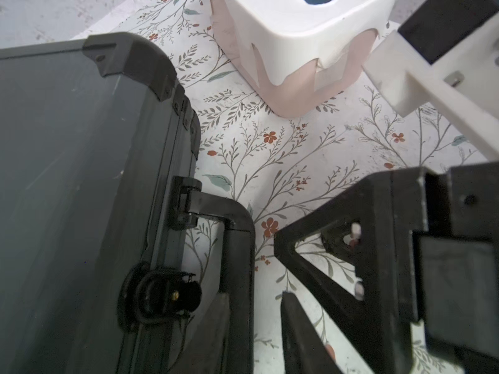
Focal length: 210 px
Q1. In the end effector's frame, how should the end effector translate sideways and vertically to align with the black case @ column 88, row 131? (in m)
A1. Move 0.092 meters left and 0.062 meters up.

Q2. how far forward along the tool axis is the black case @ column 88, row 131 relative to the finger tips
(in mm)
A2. I'd say 50 millimeters.

